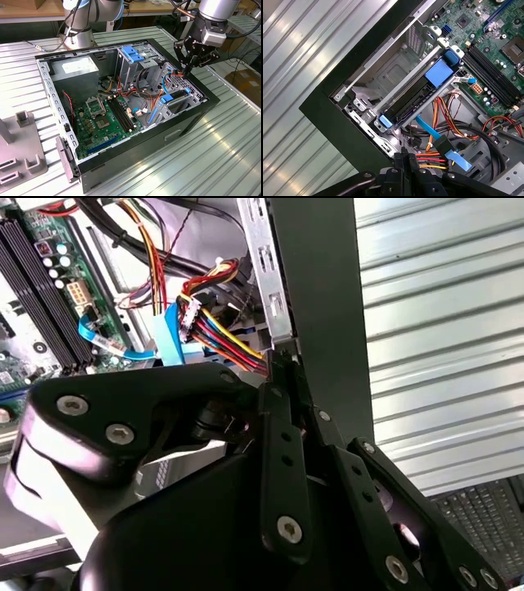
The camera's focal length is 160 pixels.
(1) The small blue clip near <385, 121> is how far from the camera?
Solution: 18.7cm
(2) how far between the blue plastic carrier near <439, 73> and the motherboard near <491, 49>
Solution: 19.6cm
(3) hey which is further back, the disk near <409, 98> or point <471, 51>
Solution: point <471, 51>
